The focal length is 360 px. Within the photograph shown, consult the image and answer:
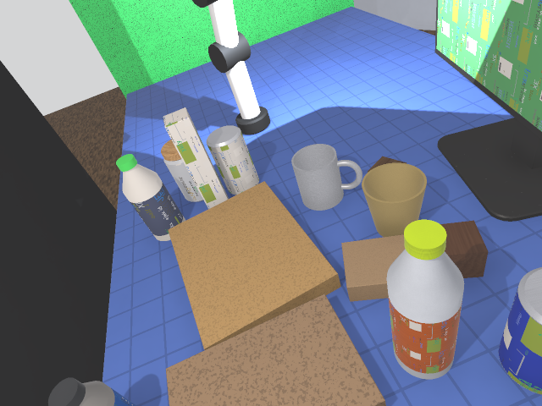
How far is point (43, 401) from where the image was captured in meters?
0.782

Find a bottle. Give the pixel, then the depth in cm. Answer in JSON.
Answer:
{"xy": [149, 197], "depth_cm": 59.2}

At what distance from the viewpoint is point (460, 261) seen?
1.402 feet

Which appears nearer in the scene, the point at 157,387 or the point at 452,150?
the point at 157,387

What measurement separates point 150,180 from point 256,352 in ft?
1.077

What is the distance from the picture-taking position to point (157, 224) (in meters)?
0.628

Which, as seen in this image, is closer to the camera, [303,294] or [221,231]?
[303,294]

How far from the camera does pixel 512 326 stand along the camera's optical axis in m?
0.319

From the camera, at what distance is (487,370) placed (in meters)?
0.368

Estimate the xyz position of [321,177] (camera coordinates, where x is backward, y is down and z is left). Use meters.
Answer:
(-0.558, -0.040, -0.079)

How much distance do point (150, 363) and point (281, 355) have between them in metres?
0.195

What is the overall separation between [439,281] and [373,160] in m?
0.415

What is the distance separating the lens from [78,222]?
124.9 cm

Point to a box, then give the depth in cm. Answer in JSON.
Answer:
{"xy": [370, 266], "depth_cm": 45.8}

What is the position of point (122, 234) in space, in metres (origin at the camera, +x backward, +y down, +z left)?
(-0.707, 0.063, 0.295)

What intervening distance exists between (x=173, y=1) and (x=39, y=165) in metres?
0.701

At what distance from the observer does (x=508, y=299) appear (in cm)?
41.5

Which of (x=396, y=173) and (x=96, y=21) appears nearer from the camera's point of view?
(x=396, y=173)

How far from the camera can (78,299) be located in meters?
1.063

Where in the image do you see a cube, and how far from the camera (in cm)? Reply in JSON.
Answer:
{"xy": [466, 248], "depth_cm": 42.2}
